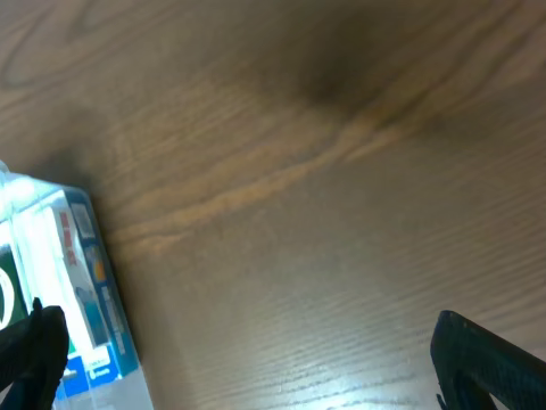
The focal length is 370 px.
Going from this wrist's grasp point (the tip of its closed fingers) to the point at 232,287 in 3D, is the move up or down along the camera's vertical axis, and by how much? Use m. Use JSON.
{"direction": "down", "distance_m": 0.034}

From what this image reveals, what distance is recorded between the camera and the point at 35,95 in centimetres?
36.9

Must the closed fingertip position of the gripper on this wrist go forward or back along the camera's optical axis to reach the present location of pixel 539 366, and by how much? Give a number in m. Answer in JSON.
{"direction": "back", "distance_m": 0.026}

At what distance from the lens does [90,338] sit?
0.278 m

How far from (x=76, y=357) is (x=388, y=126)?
304 millimetres

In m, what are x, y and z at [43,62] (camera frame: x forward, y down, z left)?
(0.369, -0.150, 0.240)

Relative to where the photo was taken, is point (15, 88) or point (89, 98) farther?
point (15, 88)

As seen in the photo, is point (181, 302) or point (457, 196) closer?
point (457, 196)

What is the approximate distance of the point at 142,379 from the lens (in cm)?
31.6

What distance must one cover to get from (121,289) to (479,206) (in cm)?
29.9

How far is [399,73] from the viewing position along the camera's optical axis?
0.924 feet

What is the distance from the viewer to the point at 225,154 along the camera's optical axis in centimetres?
31.2

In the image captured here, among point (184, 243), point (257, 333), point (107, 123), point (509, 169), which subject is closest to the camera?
point (509, 169)

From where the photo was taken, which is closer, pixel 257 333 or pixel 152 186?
pixel 257 333

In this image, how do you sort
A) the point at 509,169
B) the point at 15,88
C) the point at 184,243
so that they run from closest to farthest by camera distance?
the point at 509,169 < the point at 184,243 < the point at 15,88

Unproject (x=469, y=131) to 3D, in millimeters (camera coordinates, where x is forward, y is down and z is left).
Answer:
(268, -52, -138)

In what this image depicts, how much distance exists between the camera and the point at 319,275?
28.7cm

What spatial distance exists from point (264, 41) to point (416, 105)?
13.4 centimetres

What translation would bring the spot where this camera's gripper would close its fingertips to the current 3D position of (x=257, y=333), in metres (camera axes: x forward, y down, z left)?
(0.201, 0.068, 0.006)

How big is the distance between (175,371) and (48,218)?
0.166 meters

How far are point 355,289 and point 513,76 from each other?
185 mm

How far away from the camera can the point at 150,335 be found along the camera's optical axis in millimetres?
319

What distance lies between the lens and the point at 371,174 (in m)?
0.282

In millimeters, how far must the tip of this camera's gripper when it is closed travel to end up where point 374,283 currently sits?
200

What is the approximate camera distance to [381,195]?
0.917 feet

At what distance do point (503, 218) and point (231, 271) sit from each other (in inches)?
7.92

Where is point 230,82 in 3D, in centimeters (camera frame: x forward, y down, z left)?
(31.5, -10.5, 3.7)
